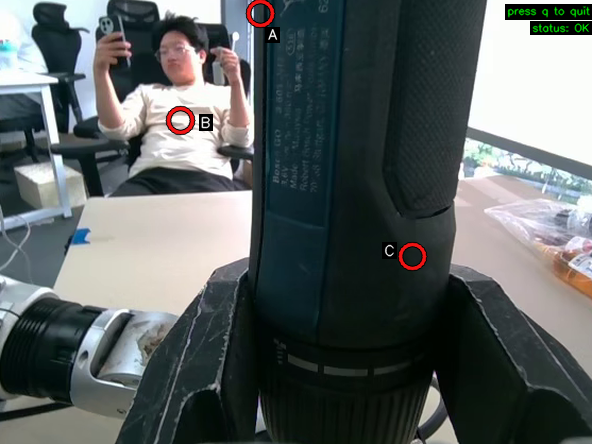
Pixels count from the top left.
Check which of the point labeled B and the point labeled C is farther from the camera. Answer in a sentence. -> That's the point labeled B.
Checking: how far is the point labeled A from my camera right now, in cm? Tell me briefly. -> About 6.3 centimeters.
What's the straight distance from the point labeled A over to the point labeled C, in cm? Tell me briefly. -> About 4.4 centimeters, straight-line.
